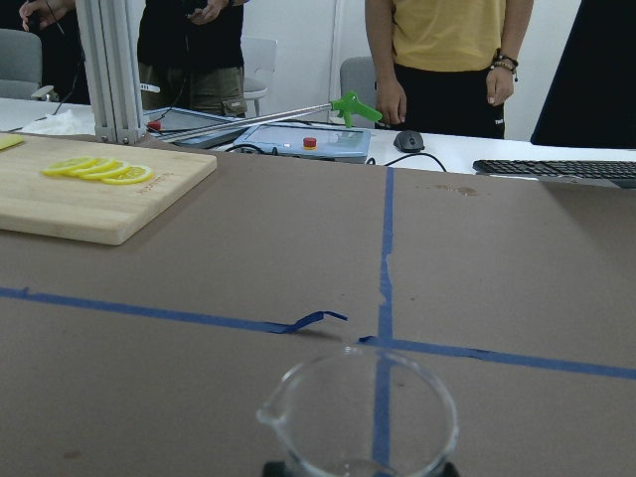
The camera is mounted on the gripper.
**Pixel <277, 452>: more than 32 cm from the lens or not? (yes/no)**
no

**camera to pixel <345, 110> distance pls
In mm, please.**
approximately 1164 mm

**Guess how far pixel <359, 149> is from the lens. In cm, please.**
approximately 101.0 cm

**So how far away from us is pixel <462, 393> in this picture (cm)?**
approximately 27.4 cm

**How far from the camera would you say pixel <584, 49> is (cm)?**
approximately 61.7 cm

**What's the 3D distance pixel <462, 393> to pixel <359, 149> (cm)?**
approximately 79.0 cm

